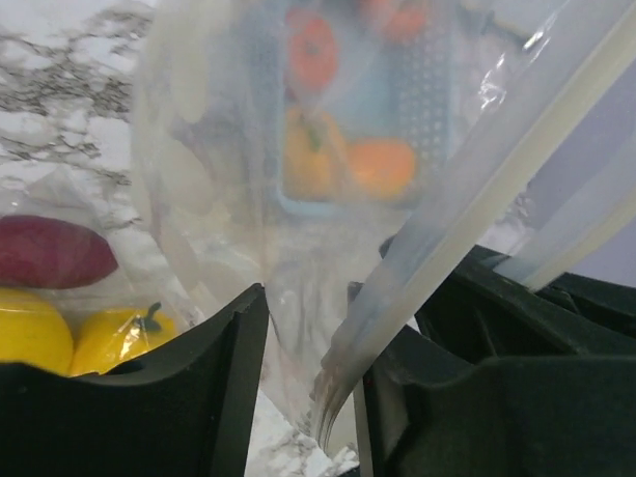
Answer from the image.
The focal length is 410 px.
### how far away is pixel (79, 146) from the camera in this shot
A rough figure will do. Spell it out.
Thirty-one centimetres.

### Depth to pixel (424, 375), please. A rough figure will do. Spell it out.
Seven centimetres.

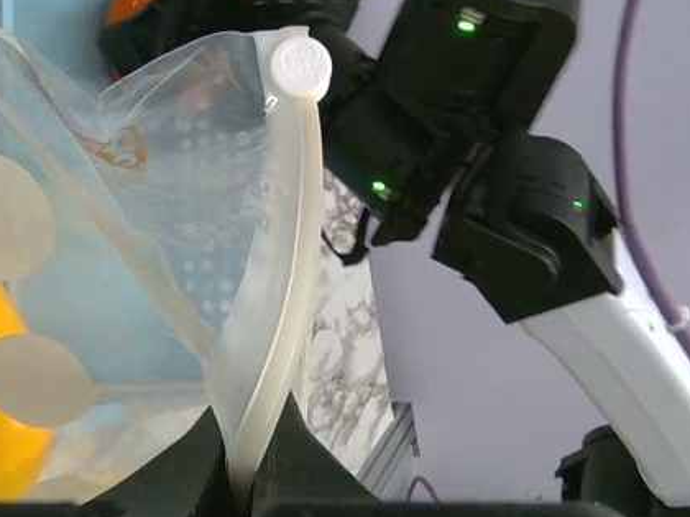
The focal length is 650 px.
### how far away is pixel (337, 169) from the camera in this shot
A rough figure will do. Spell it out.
Thirty-two centimetres.

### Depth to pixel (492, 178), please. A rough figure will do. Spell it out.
Thirty-one centimetres.

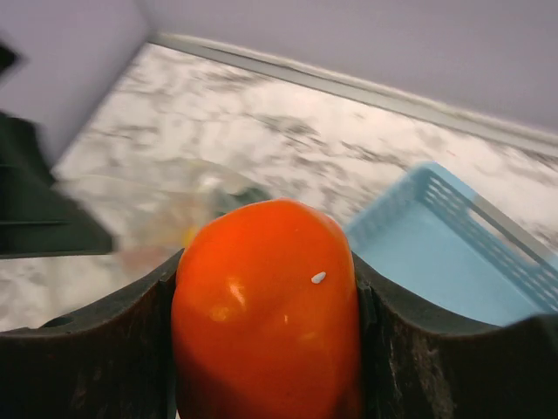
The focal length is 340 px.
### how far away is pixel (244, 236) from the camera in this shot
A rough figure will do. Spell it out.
Nine centimetres.

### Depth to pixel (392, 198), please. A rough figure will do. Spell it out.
Thirty-nine centimetres.

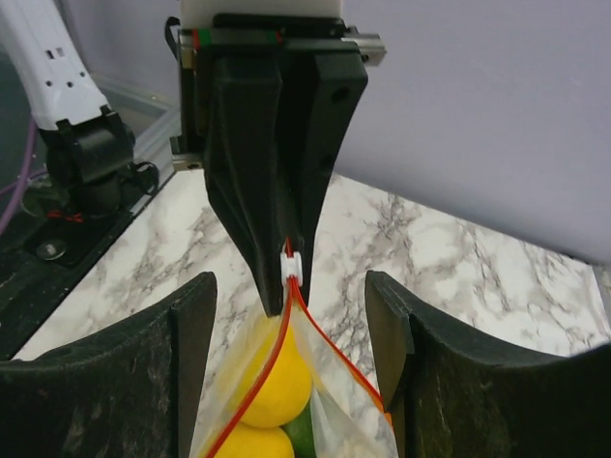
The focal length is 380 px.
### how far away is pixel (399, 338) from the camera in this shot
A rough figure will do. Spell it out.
Ten centimetres.

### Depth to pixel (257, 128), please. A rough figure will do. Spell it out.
Fourteen centimetres.

